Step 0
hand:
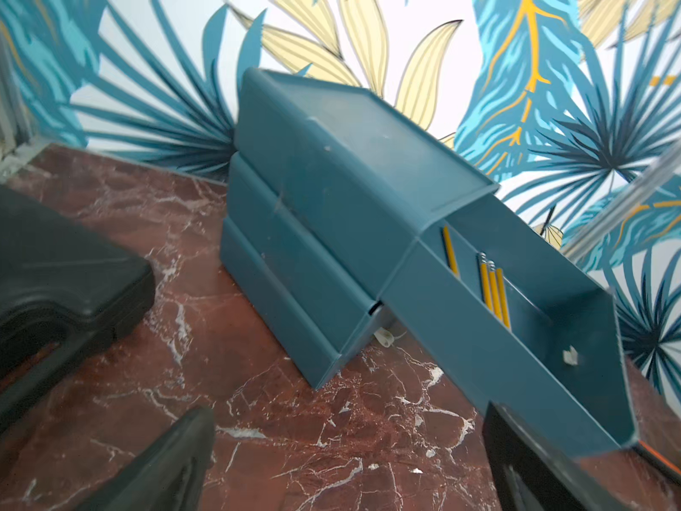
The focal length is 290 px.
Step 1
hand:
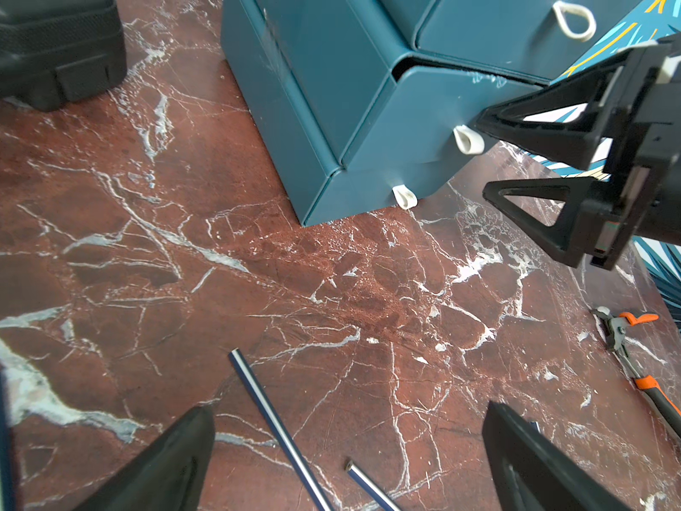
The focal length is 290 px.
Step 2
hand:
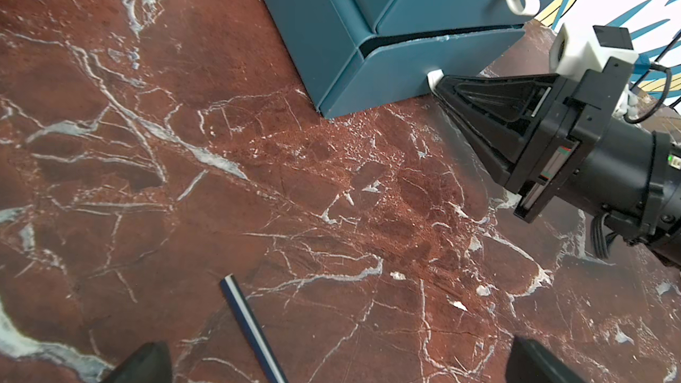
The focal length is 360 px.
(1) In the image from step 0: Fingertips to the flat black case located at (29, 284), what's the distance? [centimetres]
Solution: 27.2 centimetres, roughly.
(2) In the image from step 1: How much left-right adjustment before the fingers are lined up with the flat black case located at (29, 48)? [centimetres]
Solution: Looks like 17.7 centimetres left.
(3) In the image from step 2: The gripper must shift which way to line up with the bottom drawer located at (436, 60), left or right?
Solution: Right!
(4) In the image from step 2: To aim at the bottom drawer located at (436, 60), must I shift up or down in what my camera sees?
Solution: Looks like up.
